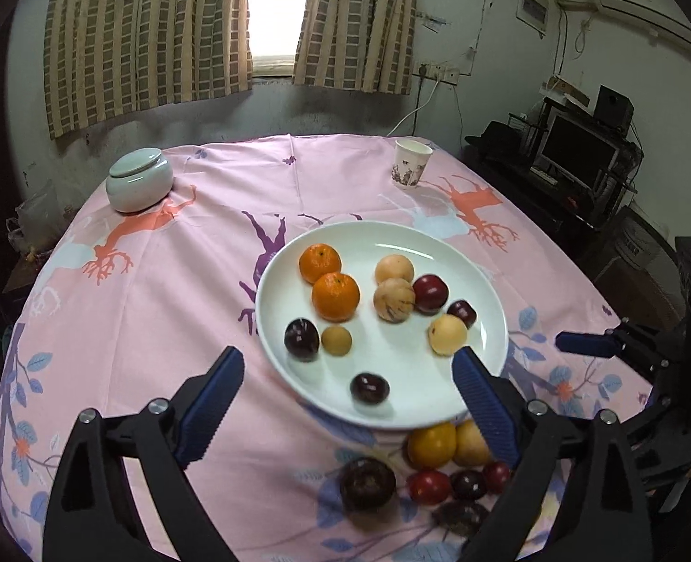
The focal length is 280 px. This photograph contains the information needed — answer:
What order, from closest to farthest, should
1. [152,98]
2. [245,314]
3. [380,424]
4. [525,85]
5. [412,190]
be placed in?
[380,424] < [245,314] < [412,190] < [152,98] < [525,85]

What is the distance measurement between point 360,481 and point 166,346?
21.5 centimetres

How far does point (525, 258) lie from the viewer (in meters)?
0.388

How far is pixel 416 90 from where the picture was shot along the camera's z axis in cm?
101.9

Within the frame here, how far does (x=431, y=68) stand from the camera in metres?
0.960

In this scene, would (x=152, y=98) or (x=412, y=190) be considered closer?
(x=412, y=190)

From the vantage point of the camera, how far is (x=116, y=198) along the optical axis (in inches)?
13.86

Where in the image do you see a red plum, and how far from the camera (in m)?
(431, 294), 0.277 m

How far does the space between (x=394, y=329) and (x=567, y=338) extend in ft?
0.551

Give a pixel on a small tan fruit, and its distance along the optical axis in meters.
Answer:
(337, 341), 0.239 meters

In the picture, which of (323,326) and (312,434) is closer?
(312,434)

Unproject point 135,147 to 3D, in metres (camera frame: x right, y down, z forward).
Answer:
(-0.868, -0.538, 0.825)

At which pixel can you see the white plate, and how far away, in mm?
[412, 373], 246 mm

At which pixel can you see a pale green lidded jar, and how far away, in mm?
[139, 179], 357 mm

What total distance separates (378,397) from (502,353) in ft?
0.421

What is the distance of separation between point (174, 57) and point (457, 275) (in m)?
1.029

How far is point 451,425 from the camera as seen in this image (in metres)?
0.190

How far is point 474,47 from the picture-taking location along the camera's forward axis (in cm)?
89.1

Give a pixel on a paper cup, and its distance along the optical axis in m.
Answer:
(412, 163), 0.469 m

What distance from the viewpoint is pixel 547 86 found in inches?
34.95

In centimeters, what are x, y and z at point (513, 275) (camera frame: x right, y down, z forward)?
(24.5, -0.6, 36.1)

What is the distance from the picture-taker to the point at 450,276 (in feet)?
1.091
